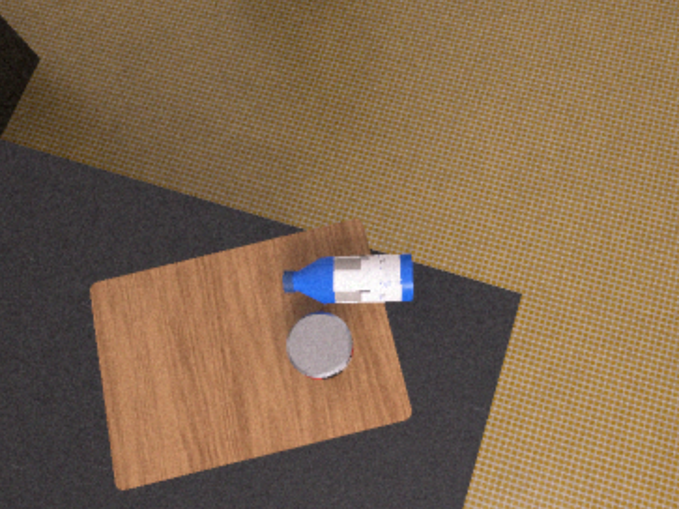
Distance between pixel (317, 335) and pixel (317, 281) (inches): 2.7
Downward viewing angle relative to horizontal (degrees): 71
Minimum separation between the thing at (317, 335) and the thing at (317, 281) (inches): 0.5
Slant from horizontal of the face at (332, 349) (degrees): 0
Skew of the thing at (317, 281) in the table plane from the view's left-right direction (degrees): 1
